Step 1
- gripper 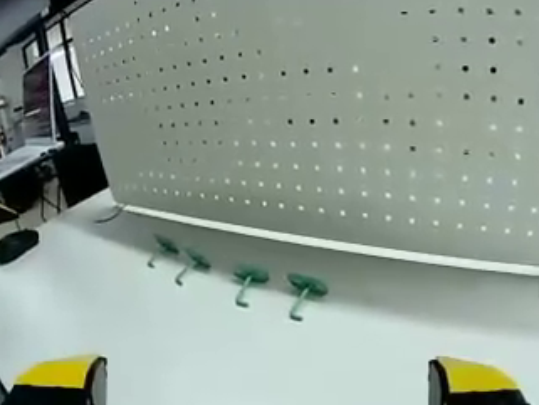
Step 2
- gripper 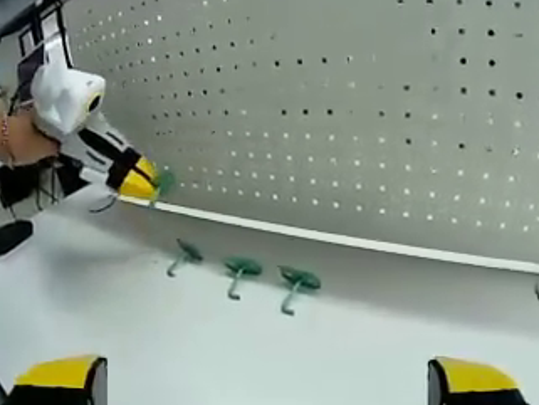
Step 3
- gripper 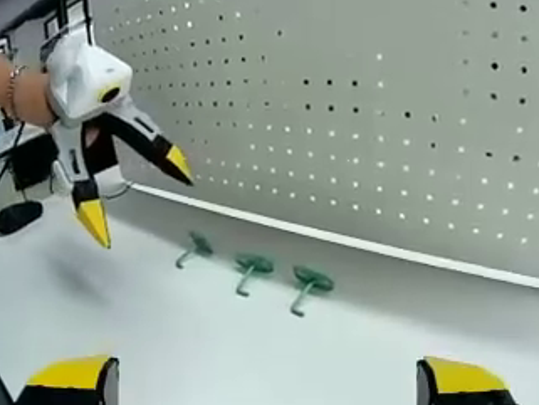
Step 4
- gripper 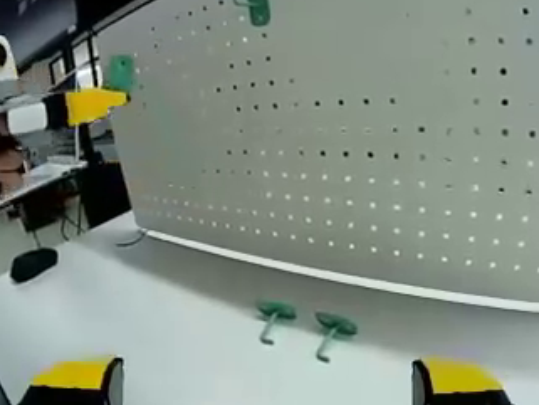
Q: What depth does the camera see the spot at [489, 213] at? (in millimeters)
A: Its depth is about 282 millimetres.
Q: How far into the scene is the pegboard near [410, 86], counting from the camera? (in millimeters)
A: The camera is 285 millimetres from the pegboard near [410, 86].
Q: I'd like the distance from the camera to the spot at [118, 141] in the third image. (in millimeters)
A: That's 580 millimetres.
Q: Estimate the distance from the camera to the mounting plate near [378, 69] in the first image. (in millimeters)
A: Maybe 300 millimetres.
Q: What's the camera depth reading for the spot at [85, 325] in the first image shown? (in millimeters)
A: The spot at [85, 325] in the first image shown sits about 338 millimetres away.
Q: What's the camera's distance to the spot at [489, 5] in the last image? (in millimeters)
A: The spot at [489, 5] in the last image sits about 216 millimetres away.
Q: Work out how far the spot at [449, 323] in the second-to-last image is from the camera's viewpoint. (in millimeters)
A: It's roughly 266 millimetres from the lens.
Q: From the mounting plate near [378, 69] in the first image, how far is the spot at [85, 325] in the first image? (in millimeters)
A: It's about 400 millimetres.
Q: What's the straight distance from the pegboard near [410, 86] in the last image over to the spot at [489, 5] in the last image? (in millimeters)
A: Straight line: 105 millimetres.
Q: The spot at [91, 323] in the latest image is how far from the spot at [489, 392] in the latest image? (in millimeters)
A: It's about 427 millimetres.
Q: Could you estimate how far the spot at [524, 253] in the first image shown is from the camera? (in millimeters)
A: About 294 millimetres from the camera.
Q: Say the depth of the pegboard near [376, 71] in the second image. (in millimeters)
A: I'd say 295 millimetres.
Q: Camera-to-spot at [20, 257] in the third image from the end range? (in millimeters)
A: Approximately 467 millimetres.
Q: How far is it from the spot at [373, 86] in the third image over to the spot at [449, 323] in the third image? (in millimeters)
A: Estimated: 222 millimetres.
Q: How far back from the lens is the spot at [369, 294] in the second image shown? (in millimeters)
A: 322 millimetres.
